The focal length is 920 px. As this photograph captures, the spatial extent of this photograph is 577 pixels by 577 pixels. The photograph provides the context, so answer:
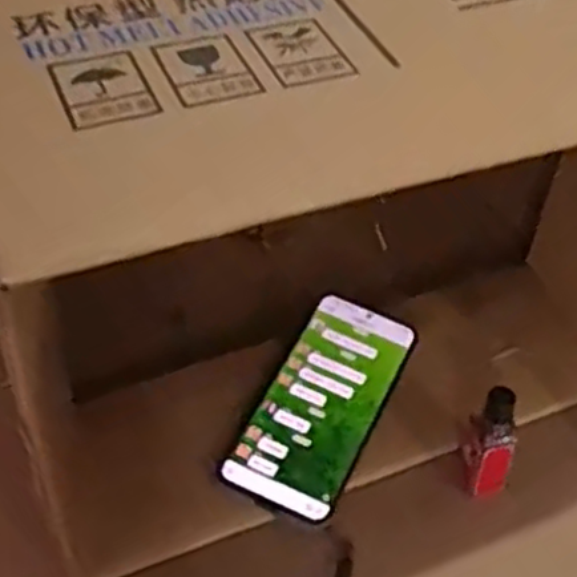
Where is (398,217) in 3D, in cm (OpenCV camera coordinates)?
(7.3, -4.7, 60.8)

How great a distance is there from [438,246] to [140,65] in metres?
0.263

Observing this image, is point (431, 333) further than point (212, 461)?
Yes

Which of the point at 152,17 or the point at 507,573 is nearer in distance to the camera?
the point at 152,17

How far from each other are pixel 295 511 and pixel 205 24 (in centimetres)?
28.5

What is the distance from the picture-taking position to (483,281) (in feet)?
2.174

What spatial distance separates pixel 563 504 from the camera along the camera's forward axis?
1.852 ft

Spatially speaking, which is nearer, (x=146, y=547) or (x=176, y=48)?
(x=176, y=48)

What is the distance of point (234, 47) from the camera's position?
49.6 cm

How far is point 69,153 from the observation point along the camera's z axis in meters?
0.703

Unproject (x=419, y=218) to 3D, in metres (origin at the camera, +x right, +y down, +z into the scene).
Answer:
(0.088, -0.047, 0.616)

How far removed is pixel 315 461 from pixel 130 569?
0.403 feet

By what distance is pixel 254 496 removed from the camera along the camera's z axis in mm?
560

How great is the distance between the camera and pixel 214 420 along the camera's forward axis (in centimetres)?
56.9

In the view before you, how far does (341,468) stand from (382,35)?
0.853 feet

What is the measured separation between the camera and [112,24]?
1.663ft

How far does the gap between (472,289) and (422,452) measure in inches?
5.12

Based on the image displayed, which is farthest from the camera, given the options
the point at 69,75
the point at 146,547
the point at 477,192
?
the point at 477,192

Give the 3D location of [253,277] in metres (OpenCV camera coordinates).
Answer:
(-0.024, -0.008, 0.645)

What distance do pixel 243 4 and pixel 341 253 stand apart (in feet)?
0.608

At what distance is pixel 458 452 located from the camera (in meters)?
0.593

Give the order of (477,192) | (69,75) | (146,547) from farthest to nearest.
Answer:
(477,192) → (146,547) → (69,75)

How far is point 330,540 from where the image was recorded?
561mm
